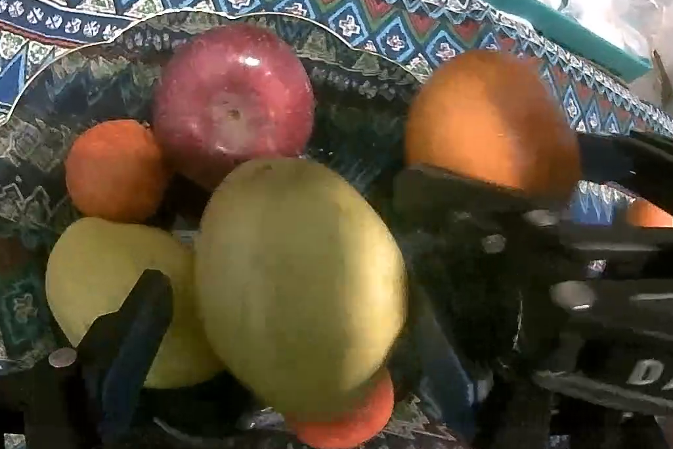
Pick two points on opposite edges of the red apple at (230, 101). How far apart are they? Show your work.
Real span ≈ 6.7 cm
Edges: (153, 131), (306, 72)
Span in the image = sqrt((306 - 153)^2 + (131 - 72)^2) = 164 px
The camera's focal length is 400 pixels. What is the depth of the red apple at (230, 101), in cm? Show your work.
Distance from the camera = focal length * real span / span in the image = 400 * 6.7 / 164 = 16.3 cm
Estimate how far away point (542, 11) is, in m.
0.368
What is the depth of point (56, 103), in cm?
18.8
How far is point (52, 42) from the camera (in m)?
0.209
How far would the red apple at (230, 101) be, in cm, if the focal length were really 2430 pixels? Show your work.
Distance from the camera = focal length * real span / span in the image = 2430 * 6.7 / 164 = 99.3 cm
